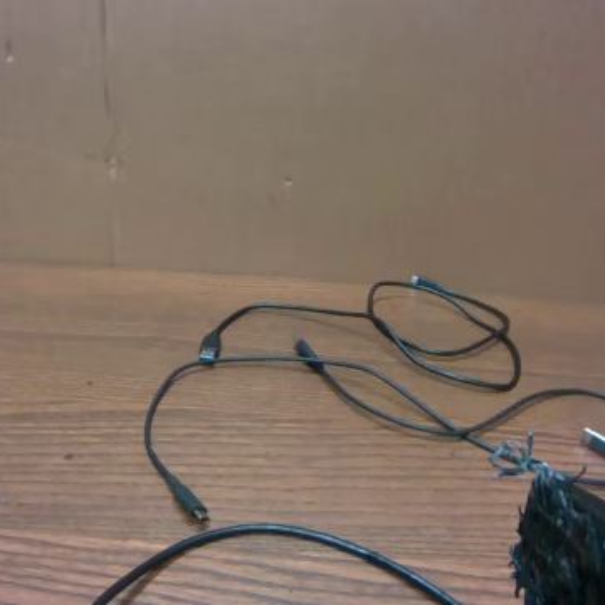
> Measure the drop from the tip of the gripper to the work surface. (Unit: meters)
0.179
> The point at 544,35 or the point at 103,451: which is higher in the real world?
point at 544,35
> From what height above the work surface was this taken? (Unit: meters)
0.251
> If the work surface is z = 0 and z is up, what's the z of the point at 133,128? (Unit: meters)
0.160
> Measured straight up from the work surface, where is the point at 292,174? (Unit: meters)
0.122
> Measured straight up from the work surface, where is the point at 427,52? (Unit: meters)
0.251
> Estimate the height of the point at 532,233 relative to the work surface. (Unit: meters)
0.075
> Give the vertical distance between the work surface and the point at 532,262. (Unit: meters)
0.040
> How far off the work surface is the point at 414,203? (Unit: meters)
0.099
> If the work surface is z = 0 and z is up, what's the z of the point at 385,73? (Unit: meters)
0.229
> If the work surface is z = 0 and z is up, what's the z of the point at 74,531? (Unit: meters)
0.000
